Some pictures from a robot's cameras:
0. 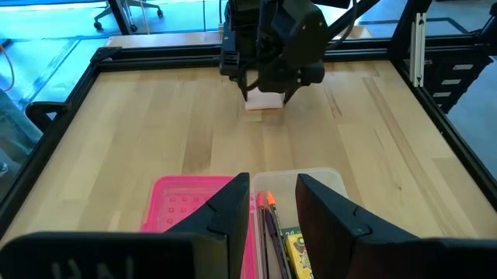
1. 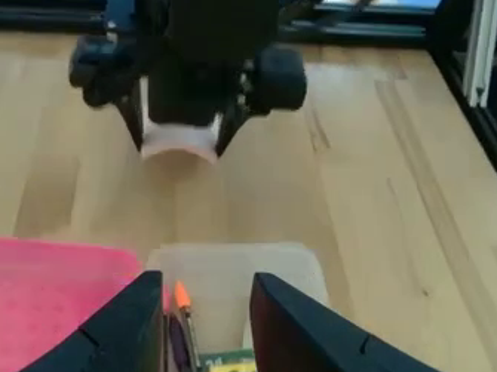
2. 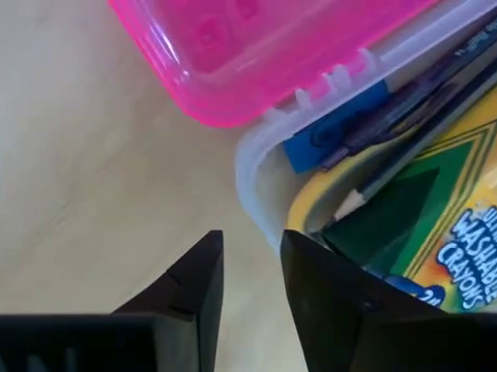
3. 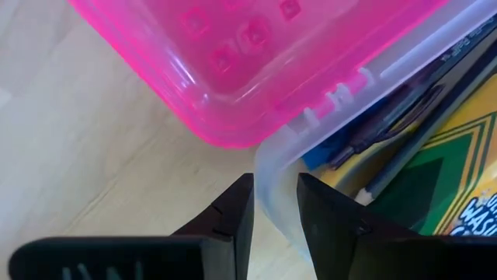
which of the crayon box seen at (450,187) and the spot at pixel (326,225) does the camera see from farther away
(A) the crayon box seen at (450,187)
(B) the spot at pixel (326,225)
A
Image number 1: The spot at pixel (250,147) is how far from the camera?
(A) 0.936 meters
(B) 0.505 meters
B
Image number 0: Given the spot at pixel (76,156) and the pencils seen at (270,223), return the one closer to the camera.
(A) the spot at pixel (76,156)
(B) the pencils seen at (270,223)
B
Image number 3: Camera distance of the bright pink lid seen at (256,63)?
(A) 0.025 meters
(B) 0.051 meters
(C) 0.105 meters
C
